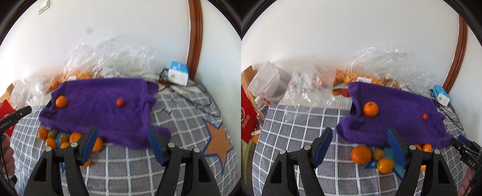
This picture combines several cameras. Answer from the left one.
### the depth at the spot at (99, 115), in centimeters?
24.6

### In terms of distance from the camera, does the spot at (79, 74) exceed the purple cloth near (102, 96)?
yes

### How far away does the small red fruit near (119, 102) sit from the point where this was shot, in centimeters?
25.3

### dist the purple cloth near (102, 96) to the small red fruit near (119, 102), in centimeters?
7.8

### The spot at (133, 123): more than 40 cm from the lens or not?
no

